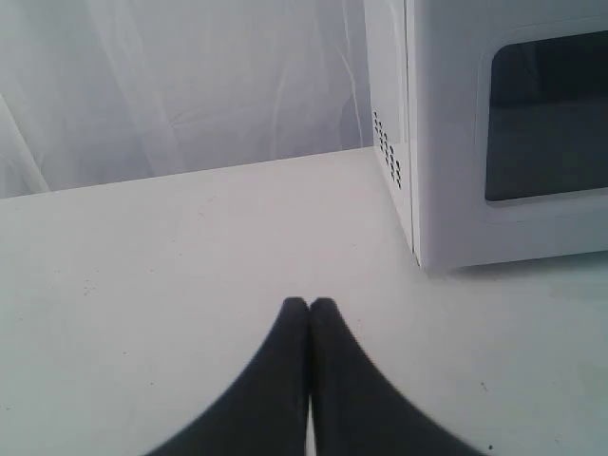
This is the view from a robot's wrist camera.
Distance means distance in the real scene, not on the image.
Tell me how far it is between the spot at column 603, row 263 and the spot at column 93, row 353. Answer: 0.419m.
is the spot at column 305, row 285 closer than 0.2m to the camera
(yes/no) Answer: No.
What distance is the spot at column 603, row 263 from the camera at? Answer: 0.371m.
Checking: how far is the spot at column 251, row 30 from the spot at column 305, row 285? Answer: 0.330m.
